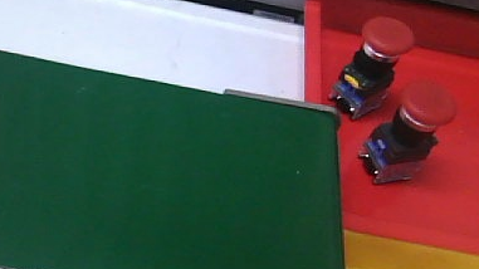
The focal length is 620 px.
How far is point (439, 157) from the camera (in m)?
0.491
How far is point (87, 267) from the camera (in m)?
0.317
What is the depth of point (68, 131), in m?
0.366
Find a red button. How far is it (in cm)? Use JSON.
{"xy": [385, 34], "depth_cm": 44.9}
